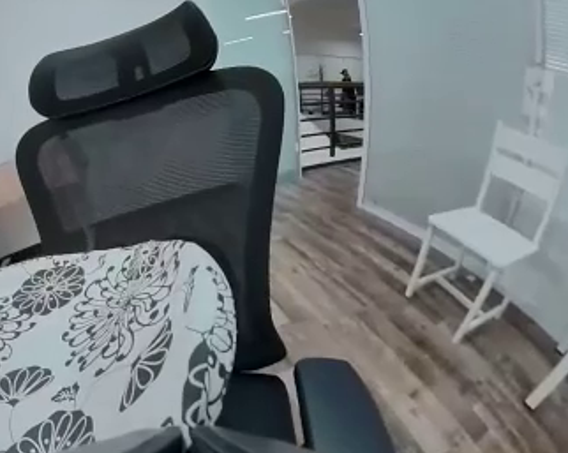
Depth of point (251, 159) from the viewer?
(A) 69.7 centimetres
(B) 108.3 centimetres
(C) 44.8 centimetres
C
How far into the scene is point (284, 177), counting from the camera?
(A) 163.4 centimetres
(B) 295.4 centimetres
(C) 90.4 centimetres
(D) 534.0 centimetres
B
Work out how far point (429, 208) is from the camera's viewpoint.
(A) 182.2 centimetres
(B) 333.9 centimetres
A
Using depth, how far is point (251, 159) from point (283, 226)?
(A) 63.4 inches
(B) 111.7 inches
A
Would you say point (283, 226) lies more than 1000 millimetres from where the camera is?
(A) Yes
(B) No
A
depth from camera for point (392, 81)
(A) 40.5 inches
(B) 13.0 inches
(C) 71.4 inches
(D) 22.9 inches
C
